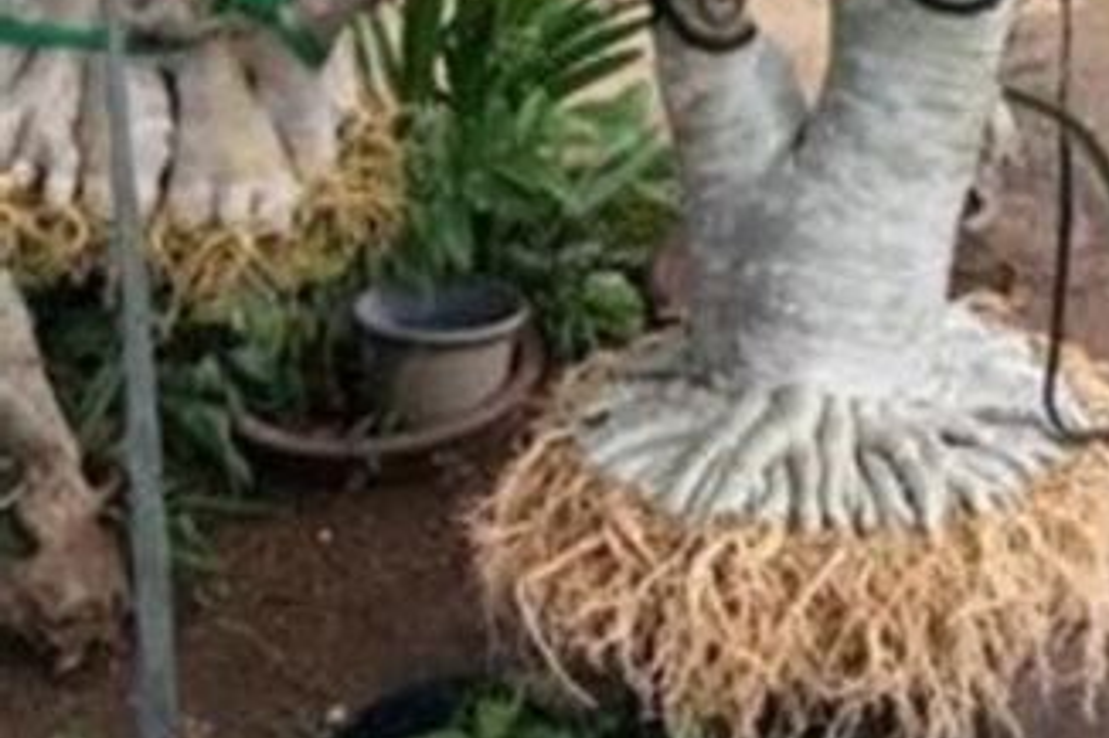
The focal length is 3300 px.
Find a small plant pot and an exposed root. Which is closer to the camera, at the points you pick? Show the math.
Small plant pot: pixel (437, 348), depth ≈ 387.3 cm
Exposed root: pixel (821, 586), depth ≈ 280.3 cm
Depths: 280.3 < 387.3
Closer: exposed root
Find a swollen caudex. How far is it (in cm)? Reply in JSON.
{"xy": [835, 437], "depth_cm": 290.4}
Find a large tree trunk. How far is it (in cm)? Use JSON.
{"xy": [838, 263], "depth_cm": 292.8}
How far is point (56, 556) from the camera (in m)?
3.396
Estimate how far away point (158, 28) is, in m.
3.225
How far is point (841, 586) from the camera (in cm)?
280.6
